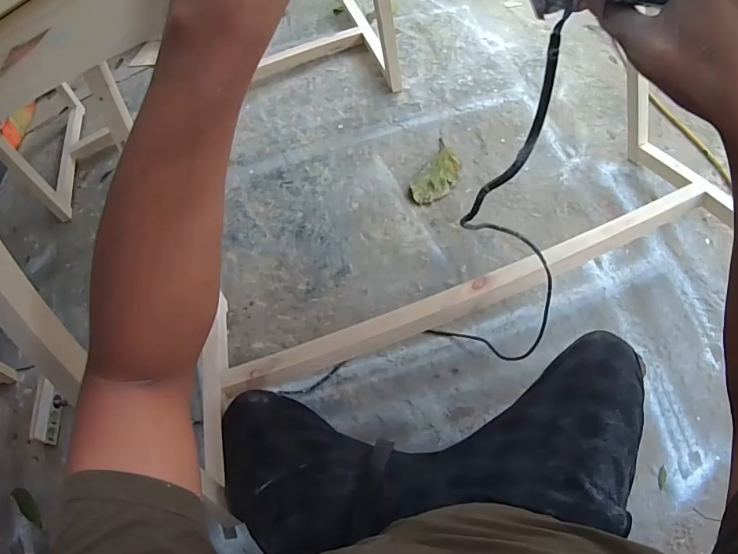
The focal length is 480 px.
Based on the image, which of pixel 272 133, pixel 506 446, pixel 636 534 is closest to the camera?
pixel 506 446

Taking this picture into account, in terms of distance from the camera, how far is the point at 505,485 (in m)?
0.568

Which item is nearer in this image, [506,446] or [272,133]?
[506,446]

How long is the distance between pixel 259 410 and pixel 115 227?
0.520 m

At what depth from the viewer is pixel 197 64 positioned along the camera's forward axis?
8.50 inches

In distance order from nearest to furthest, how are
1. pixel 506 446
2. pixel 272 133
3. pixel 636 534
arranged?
pixel 506 446 → pixel 636 534 → pixel 272 133

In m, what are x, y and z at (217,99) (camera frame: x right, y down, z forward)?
(-0.078, -0.089, 0.226)

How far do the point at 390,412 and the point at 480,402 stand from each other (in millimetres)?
179

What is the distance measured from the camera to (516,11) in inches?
56.60

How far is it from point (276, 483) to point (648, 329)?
2.630 ft

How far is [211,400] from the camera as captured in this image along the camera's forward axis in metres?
0.804

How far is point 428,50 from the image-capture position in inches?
53.57

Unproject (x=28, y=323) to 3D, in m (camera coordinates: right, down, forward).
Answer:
(-0.310, 0.050, 0.359)

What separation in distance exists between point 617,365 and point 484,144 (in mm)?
727

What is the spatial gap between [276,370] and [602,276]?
2.351 ft

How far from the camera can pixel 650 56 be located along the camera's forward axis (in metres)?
0.200

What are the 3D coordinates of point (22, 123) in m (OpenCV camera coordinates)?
(-1.427, -0.580, 1.522)

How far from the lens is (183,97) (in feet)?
0.734

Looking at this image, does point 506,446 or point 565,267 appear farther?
point 565,267

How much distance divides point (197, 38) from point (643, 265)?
105.9 cm

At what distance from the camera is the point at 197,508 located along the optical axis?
0.850ft

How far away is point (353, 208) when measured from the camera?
1155mm
